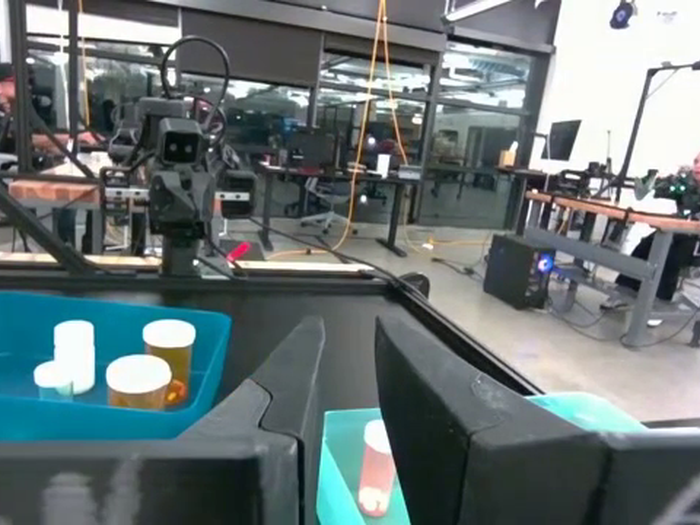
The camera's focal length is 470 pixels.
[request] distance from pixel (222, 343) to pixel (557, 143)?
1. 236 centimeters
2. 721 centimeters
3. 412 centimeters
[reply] 3.
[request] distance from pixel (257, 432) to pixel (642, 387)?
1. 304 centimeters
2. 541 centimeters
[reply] 1.
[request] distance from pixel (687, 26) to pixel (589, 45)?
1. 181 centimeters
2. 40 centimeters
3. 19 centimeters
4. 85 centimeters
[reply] 4.
